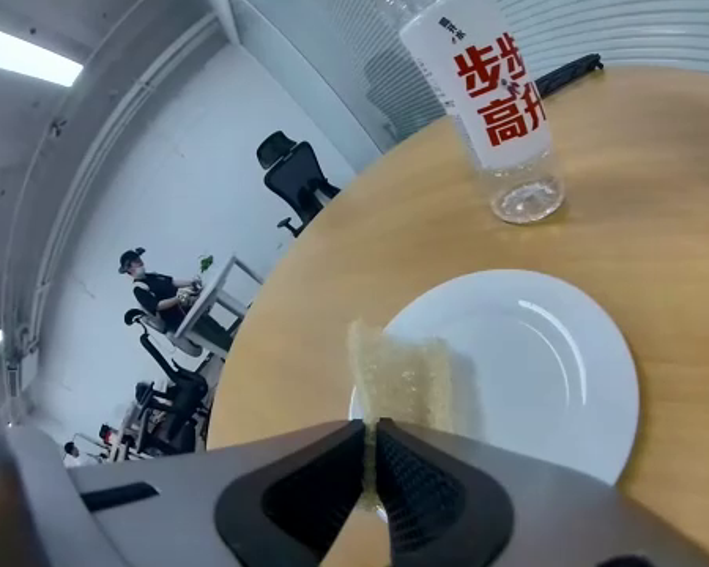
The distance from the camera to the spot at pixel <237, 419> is 26.2 centimetres.
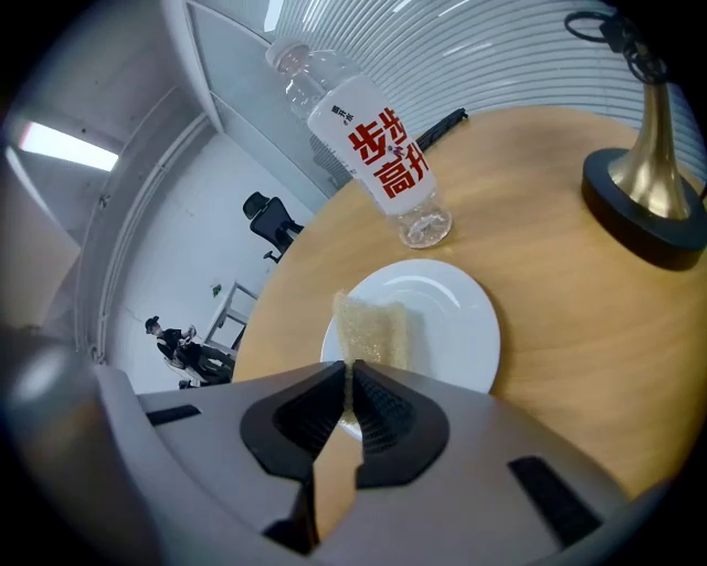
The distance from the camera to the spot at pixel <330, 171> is 124.7 centimetres.
